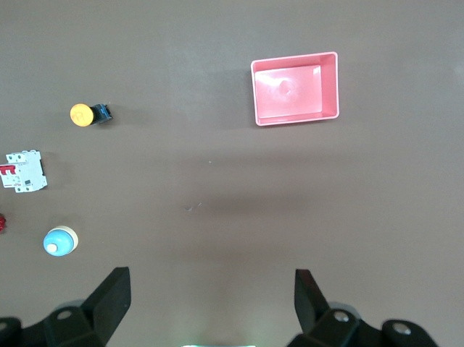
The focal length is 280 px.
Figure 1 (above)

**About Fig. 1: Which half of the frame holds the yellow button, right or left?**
left

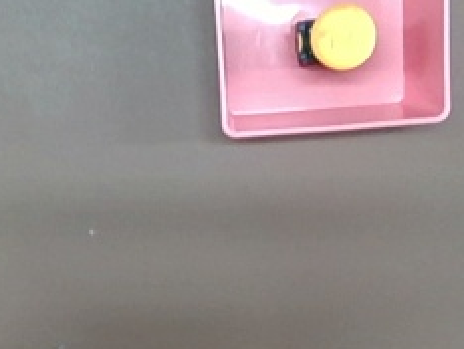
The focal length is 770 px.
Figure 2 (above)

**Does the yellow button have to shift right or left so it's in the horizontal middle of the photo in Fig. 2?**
left

